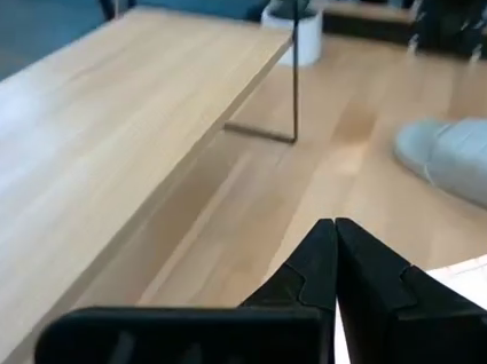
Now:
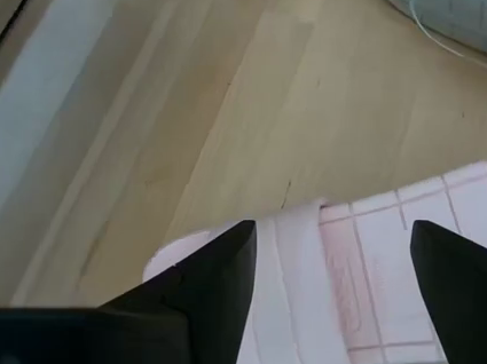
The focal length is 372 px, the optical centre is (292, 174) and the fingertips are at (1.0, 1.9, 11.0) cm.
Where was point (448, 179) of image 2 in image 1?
[480, 260]
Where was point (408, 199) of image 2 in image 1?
[457, 272]
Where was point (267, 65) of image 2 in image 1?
[324, 199]
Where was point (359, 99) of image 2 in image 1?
[394, 223]
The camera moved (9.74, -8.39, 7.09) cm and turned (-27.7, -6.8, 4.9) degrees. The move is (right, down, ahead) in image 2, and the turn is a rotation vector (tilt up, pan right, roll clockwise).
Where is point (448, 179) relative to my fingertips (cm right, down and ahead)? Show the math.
In image 1: (480, 260)
Lens distortion: small
With the camera's turn undone = (480, 260) rotated by (27.7, 6.8, -4.9) degrees = (543, 56)
Shift in y = 56 - 179 = -123 px
Pixels from centre = 56 - 174 = -118 px
Depth = (focal length × move down - pixels from centre × move ahead) / shift = (372 × (-8.39) - (-118) × 7.09) / (-123) = (-3121.08 - (-836.62)) / (-123) = -2284.46 / (-123) = 18.6 cm
Right of the camera = (x - centre x) × depth / focal length = (448 - 292) × 18.6 / 372 = 7.8 cm
Down from the camera = (y - centre y) × depth / focal length = (179 - 174) × 18.6 / 372 = 0.2 cm
Offset = (right, down, depth) - fingertips = (7.8, 0.2, 18.6) - (1.0, 1.9, 11.0) = (6.8, -1.7, 7.6) cm
Between the fingers? no
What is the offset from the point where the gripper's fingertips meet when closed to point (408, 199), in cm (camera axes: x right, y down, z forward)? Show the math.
In image 1: (457, 272)
Lens distortion: small
With the camera's turn undone = (457, 272) rotated by (27.7, 6.8, -4.9) degrees = (514, 71)
Shift in y = 71 - 199 = -128 px
Pixels from centre = 71 - 174 = -103 px
Depth = (focal length × move down - pixels from centre × move ahead) / shift = (372 × (-8.39) - (-103) × 7.09) / (-128) = (-3121.08 - (-730.27)) / (-128) = -2390.81 / (-128) = 18.7 cm
Right of the camera = (x - centre x) × depth / focal length = (408 - 292) × 18.7 / 372 = 5.8 cm
Down from the camera = (y - centre y) × depth / focal length = (199 - 174) × 18.7 / 372 = 1.3 cm
Offset = (right, down, depth) - fingertips = (5.8, 1.3, 18.7) - (1.0, 1.9, 11.0) = (4.8, -0.6, 7.7) cm
Between the fingers? no
